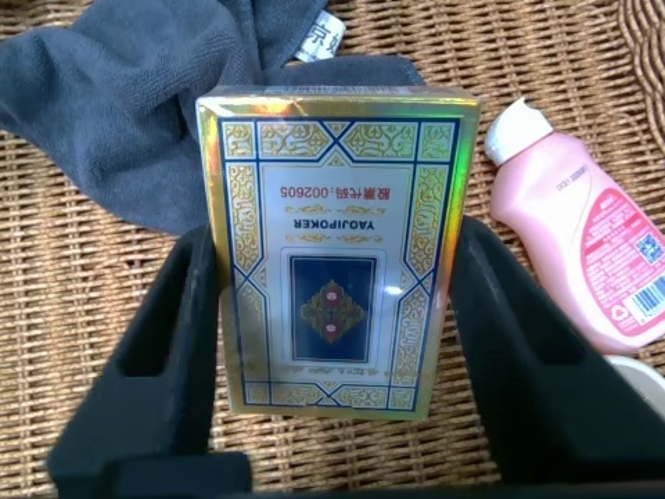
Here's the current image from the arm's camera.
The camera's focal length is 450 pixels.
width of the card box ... 6.1 centimetres
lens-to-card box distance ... 11.5 centimetres
